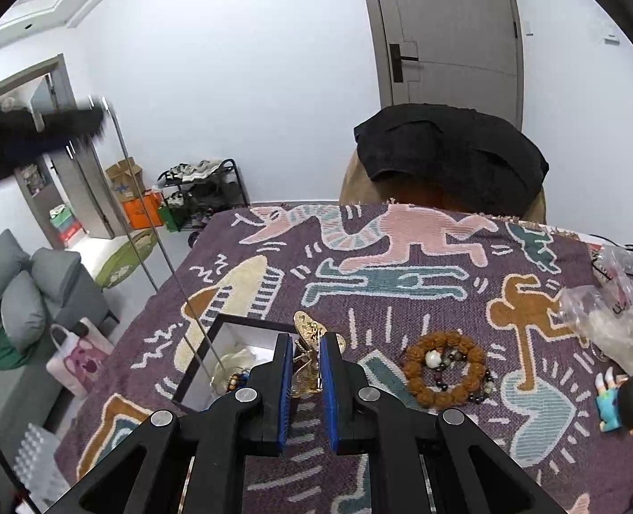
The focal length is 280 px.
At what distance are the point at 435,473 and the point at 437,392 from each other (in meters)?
0.20

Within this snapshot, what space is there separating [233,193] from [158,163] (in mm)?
801

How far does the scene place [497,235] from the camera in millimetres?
391

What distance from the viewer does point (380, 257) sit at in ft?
1.34

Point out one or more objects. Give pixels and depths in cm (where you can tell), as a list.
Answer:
- gold butterfly brooch (307, 321)
- clear plastic bag (613, 308)
- purple patterned cloth (389, 277): 37.4 cm
- chain (174, 273)
- brown bead bracelet (447, 373)
- small doll (626, 400)

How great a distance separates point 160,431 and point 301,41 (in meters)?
1.72

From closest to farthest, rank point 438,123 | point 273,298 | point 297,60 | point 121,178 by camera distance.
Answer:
1. point 273,298
2. point 438,123
3. point 297,60
4. point 121,178

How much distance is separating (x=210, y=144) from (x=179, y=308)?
172.1cm

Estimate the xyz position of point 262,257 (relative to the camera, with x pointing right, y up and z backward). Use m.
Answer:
(-0.088, 0.000, -0.449)

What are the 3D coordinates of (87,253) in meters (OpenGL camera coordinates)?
(-2.460, 0.079, -2.214)

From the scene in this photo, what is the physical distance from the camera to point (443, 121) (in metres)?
0.55

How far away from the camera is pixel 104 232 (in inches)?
91.12

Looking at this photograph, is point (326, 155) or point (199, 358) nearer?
point (199, 358)

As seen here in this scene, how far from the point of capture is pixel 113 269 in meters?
1.85

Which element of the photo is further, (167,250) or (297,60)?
(167,250)

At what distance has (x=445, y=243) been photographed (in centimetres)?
41.4

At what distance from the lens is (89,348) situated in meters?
1.02

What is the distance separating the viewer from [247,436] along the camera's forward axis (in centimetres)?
6.3
